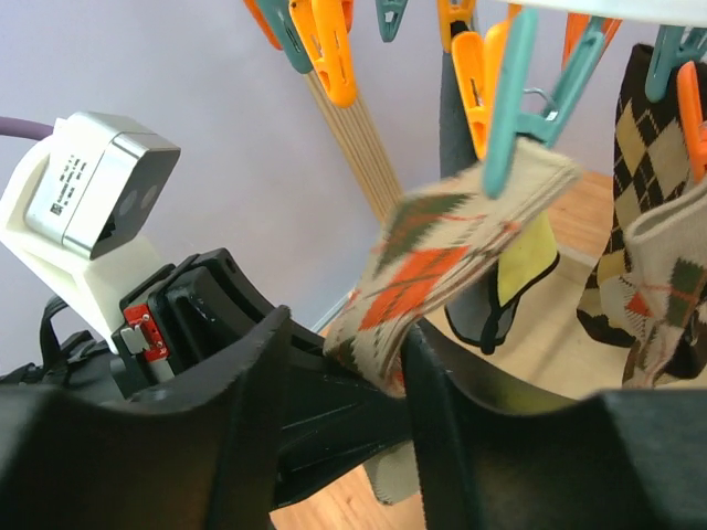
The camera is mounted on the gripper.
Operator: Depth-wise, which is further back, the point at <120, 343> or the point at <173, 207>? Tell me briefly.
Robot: The point at <173, 207>, by depth.
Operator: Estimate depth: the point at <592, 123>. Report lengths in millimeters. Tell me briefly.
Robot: Depth: 637 millimeters.
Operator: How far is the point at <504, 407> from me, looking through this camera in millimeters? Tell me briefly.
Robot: I'd say 68 millimeters.
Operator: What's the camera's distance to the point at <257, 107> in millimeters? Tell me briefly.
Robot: 518 millimeters, roughly.
